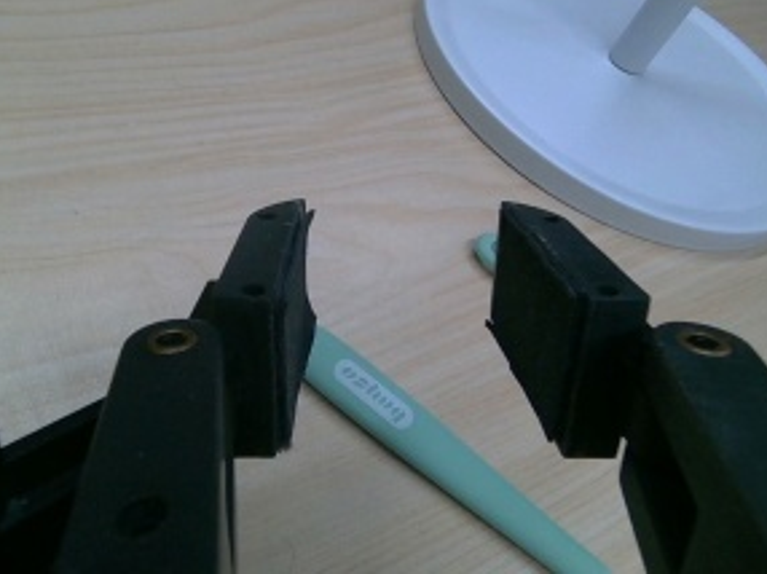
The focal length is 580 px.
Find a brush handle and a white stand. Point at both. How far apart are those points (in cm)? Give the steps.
Brush handle: at (341, 376), depth: about 15.4 cm
White stand: at (671, 146), depth: about 25.5 cm
Gap across the image: about 16.2 cm
Depth gap = 25.5 - 15.4 = 10.1 cm
Total distance = sqrt(gap across the image^2 + depth gap^2) = sqrt(16.2^2 + 10.1^2) = 19.1 cm
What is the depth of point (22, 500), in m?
0.063
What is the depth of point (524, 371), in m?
0.096
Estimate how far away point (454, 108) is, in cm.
24.1
